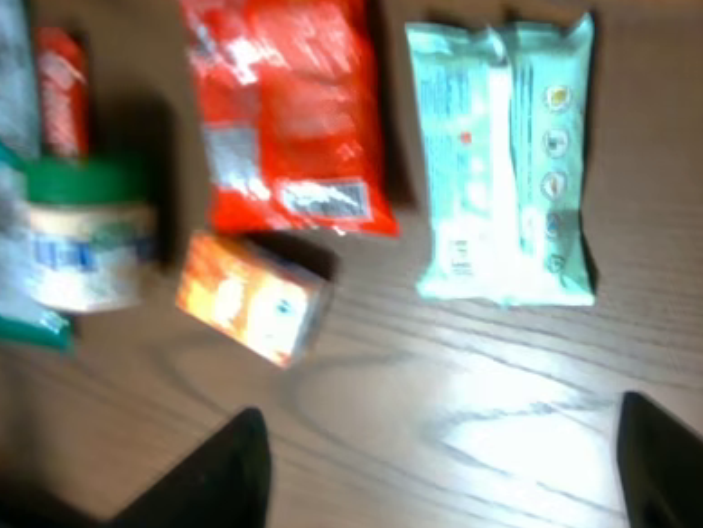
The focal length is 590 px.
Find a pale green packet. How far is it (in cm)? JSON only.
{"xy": [501, 76], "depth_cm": 25.4}
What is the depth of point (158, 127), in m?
0.35
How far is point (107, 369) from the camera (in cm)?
40.9
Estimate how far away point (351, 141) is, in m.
0.28
